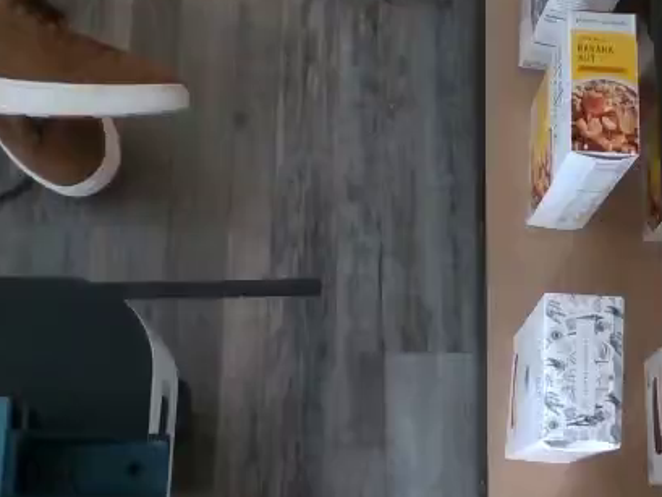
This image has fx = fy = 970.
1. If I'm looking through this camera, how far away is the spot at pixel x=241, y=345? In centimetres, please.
103.5 cm
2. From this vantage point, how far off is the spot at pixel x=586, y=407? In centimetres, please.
76.3 cm
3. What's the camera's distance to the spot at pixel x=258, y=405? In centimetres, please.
101.7 cm
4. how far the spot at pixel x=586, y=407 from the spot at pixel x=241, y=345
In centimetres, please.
40.3 cm
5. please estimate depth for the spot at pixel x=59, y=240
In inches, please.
42.4 in
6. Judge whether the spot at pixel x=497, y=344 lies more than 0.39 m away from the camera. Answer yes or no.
Yes
